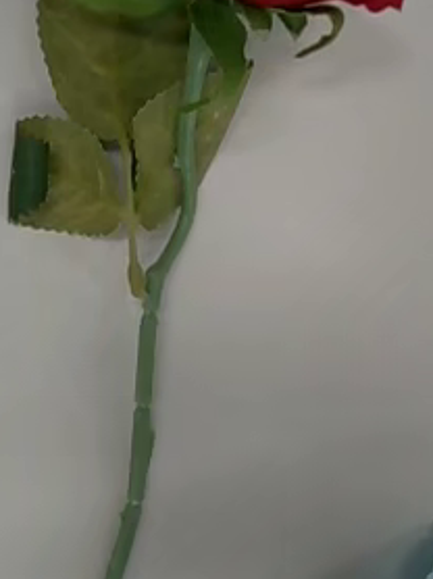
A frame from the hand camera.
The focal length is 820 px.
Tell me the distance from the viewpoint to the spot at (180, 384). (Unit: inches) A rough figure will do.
The spot at (180, 384) sits about 10 inches away.
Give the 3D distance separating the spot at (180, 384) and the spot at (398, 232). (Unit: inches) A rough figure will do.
I'd say 3 inches.
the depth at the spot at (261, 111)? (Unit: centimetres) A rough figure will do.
About 25 centimetres.
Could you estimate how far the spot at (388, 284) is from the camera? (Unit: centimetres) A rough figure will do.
Approximately 28 centimetres.
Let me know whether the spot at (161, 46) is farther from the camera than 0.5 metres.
No.
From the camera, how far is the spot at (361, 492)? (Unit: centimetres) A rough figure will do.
Close to 29 centimetres.
